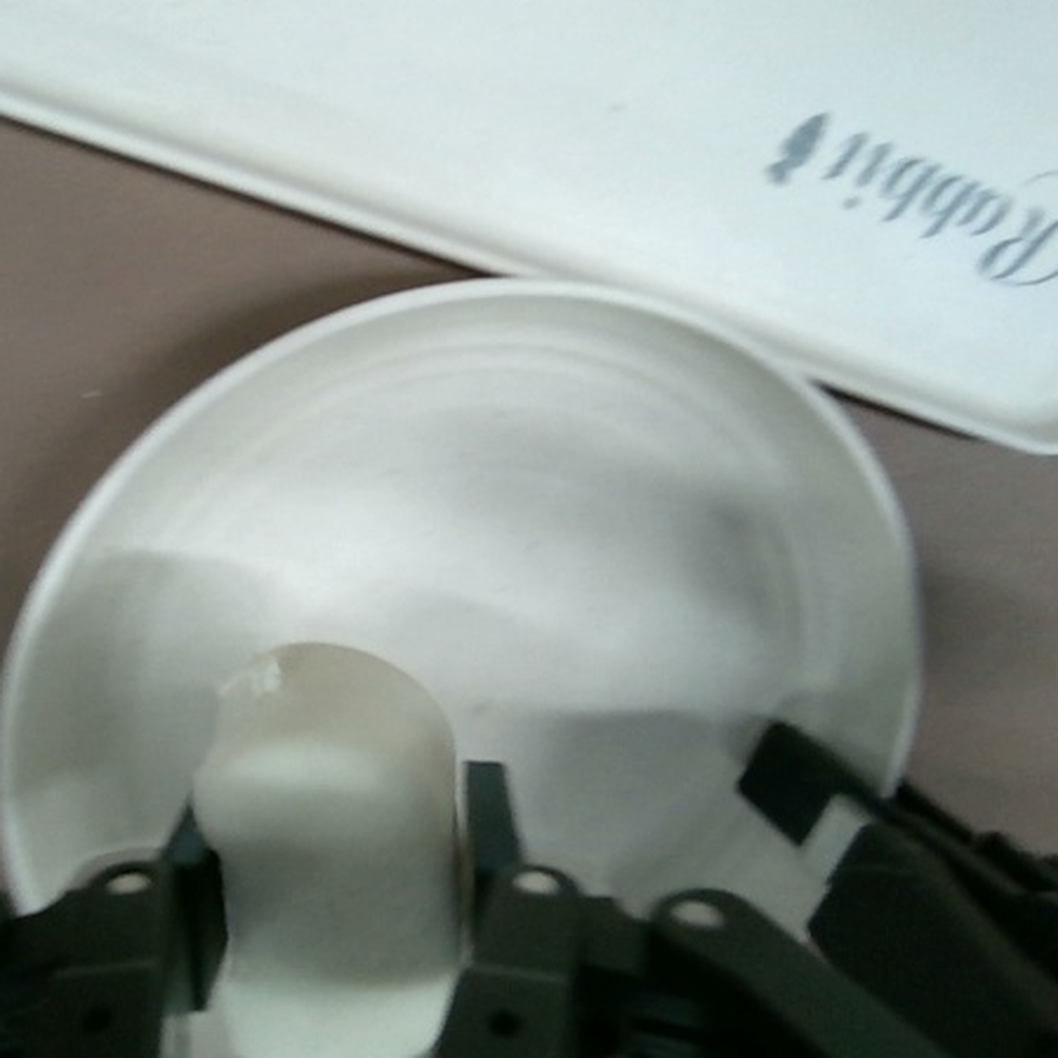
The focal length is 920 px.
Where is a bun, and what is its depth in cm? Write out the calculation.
Pixel: (331, 823)
Edge pixels: (219, 855), (462, 846)
Span in pixels = sqrt((462 - 219)**2 + (855 - 846)**2) = 243 px
True span ~ 3.5 cm
Depth = focal length * true span / span in pixels = 920 * 3.5 / 243 = 13.3 cm
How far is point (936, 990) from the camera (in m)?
0.14
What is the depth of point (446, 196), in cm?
17.7
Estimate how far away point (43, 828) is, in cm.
16.9
